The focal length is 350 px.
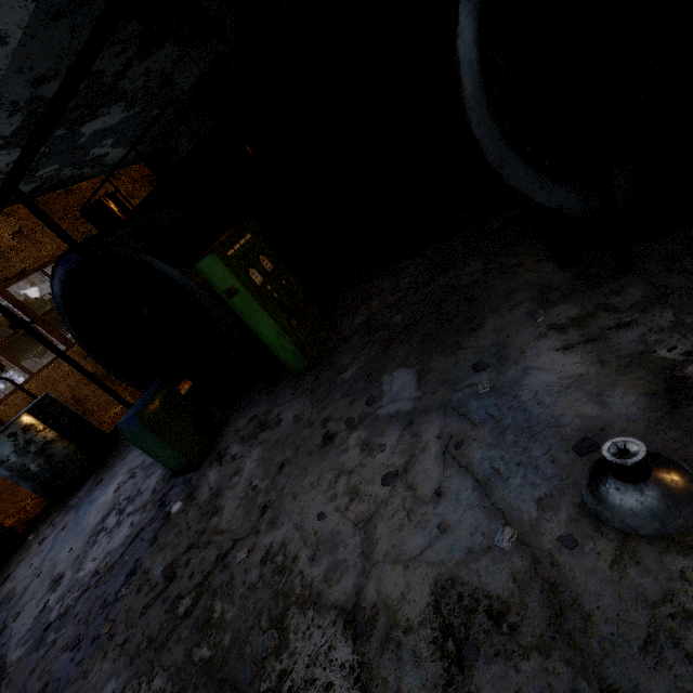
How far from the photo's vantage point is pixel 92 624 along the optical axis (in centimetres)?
436

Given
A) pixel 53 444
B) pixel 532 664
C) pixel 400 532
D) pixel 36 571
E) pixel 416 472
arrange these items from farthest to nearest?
pixel 53 444
pixel 36 571
pixel 416 472
pixel 400 532
pixel 532 664

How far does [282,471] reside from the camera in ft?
14.4

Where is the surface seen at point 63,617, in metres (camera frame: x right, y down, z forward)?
(-3.96, 3.79, 4.85)

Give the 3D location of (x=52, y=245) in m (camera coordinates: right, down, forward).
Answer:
(-9.97, -3.43, 11.75)

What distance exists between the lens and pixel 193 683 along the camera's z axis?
116 inches

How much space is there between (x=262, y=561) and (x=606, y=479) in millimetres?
3095

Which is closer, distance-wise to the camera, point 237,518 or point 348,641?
point 348,641

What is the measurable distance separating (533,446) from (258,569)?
9.35 ft

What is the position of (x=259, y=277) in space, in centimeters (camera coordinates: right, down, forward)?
(-140, -111, 557)

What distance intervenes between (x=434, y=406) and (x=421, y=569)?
1.56 meters

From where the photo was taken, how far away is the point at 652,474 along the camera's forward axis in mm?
1948

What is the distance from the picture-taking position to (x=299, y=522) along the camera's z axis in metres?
3.60

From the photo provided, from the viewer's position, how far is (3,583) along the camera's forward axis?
23.1ft

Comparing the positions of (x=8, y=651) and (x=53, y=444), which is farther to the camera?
(x=53, y=444)

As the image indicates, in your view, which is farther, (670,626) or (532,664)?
(532,664)

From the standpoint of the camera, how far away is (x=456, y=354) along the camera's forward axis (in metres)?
4.11

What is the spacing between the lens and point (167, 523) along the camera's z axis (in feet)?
16.7

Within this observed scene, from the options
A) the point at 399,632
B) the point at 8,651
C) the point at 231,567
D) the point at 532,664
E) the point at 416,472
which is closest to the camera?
the point at 532,664

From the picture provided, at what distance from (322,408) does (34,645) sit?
16.7 ft

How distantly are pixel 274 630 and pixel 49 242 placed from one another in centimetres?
1422

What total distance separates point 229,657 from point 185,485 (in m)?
3.14

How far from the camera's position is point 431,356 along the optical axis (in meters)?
4.35
